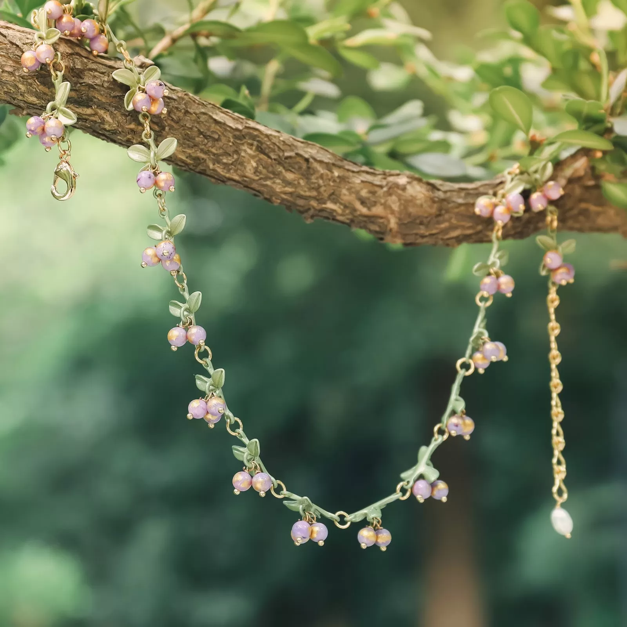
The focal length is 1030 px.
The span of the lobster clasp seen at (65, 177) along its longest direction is 1 cm.
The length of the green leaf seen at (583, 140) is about 2 cm.
